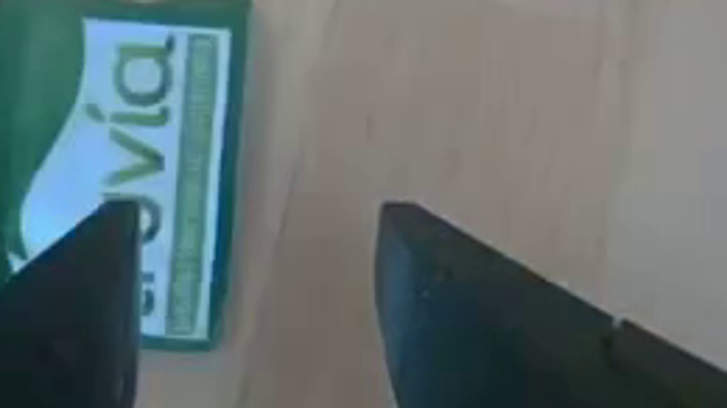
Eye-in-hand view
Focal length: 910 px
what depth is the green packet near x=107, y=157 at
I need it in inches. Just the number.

5.1

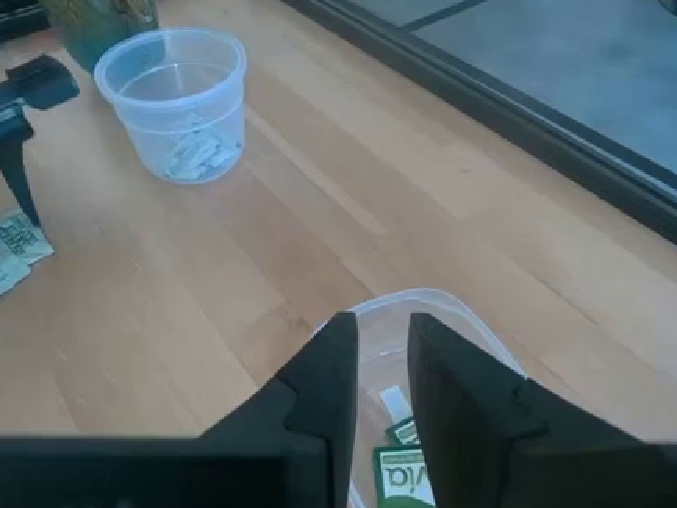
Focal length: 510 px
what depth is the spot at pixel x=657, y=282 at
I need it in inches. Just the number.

13.5

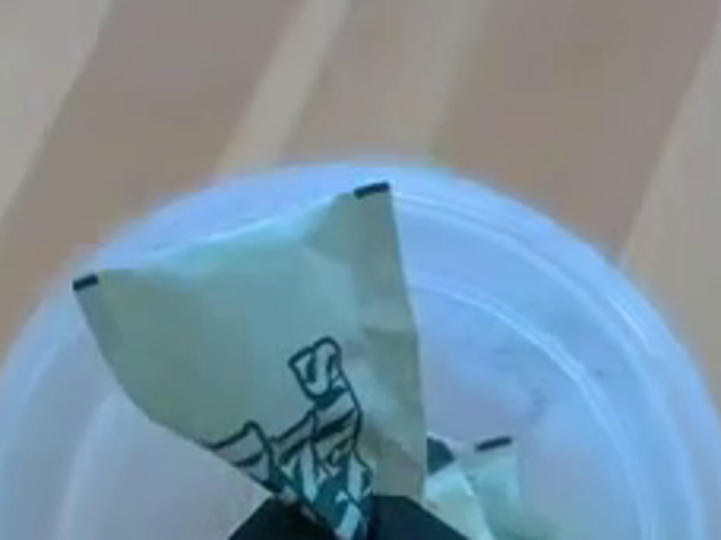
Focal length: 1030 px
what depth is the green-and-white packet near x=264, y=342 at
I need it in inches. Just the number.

3.8

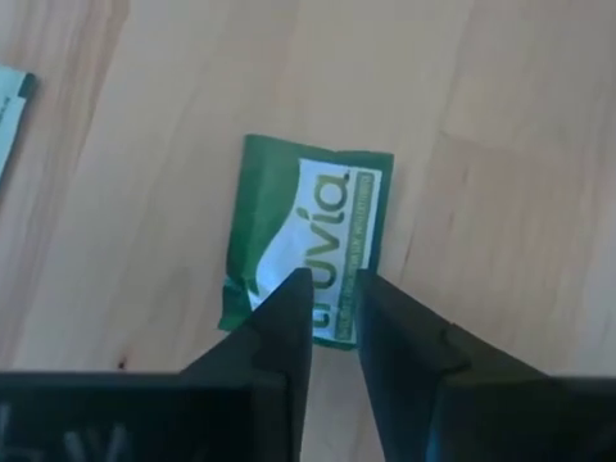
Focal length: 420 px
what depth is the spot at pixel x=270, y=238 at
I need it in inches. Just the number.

4.3

